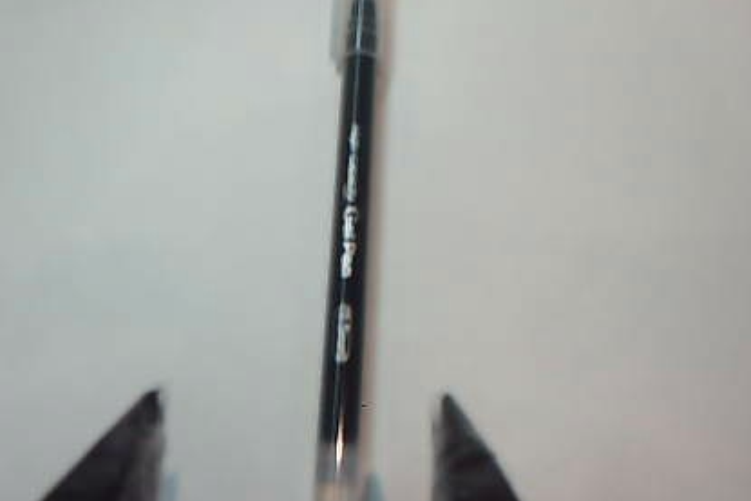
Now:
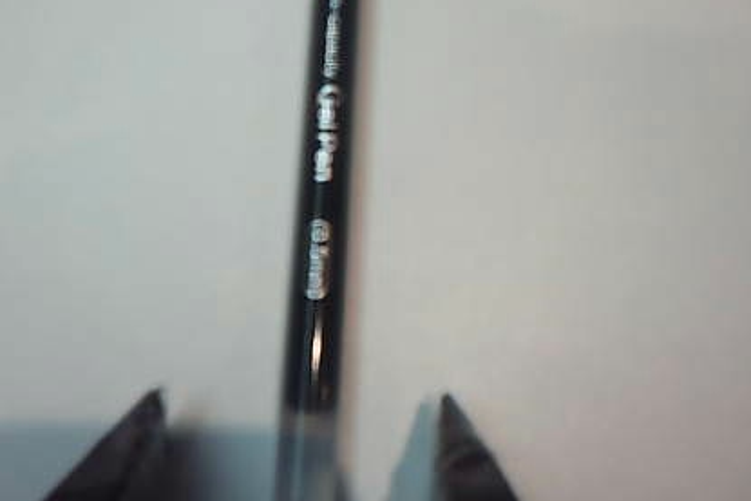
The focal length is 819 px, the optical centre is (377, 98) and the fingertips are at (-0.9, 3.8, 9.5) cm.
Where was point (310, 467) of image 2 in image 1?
[340, 484]
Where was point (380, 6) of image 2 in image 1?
[389, 147]
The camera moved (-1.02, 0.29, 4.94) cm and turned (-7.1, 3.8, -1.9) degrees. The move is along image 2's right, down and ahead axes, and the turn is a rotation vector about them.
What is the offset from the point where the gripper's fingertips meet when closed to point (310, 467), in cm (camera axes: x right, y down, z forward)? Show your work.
In image 1: (340, 484)
Lens distortion: small
With the camera's turn undone = (340, 484) rotated by (7.1, -3.8, 1.9) degrees = (278, 366)
Shift in y = 366 − 467 = -101 px
Pixels from centre = 366 − 98 = 268 px
Depth = (focal length × move down − pixels from centre × move ahead) ÷ shift = (819 × 0.29 − 268 × 4.94) ÷ (-101) = (237.51 − 1323.92) ÷ (-101) = -1086.41 ÷ (-101) = 10.8 cm
Right of the camera = (x − centre x) × depth ÷ focal length = (310 − 377) × 10.8 ÷ 819 = -0.9 cm
Down from the camera = (y − centre y) × depth ÷ focal length = (467 − 98) × 10.8 ÷ 819 = 4.9 cm
Offset = (right, down, depth) − fingertips = (-0.9, 4.9, 10.8) − (-0.9, 3.8, 9.5) = (0.0, 1.1, 1.3) cm
Is that point where the fingertips would close? maybe
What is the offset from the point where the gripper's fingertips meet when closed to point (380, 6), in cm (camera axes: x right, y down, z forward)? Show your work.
In image 1: (389, 147)
Lens distortion: small
With the camera's turn undone = (389, 147) rotated by (7.1, -3.8, 1.9) degrees = (335, 45)
Shift in x = 335 − 380 = -45 px
Pixels from centre = 335 − 377 = -42 px
Depth = (focal length × move right − pixels from centre × move ahead) ÷ shift = (819 × (-1.02) − (-42) × 4.94) ÷ (-45) = (-835.38 − (-207.48)) ÷ (-45) = -627.9 ÷ (-45) = 14.0 cm
Right of the camera = (x − centre x) × depth ÷ focal length = (380 − 377) × 14.0 ÷ 819 = 0.1 cm
Down from the camera = (y − centre y) × depth ÷ focal length = (6 − 98) × 14.0 ÷ 819 = -1.6 cm
Offset = (right, down, depth) − fingertips = (0.1, -1.6, 14.0) − (-0.9, 3.8, 9.5) = (1.0, -5.4, 4.5) cm
Is that point where the fingertips would close? no
